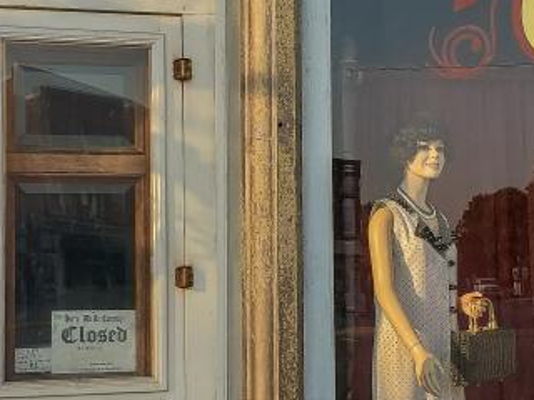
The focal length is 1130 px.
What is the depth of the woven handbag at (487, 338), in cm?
407.4
